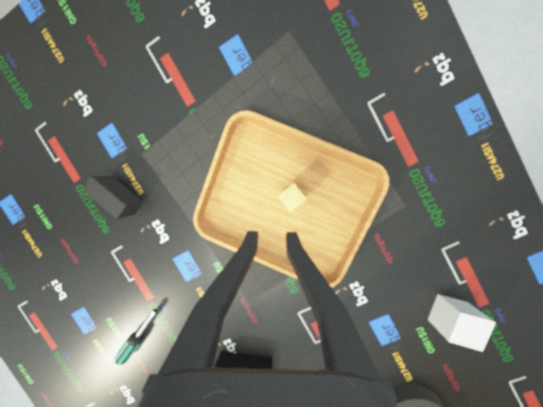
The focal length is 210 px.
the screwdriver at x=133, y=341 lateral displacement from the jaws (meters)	left by 0.24
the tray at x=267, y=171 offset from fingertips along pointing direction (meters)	0.17
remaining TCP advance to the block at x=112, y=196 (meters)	0.14
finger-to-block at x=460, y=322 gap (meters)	0.31
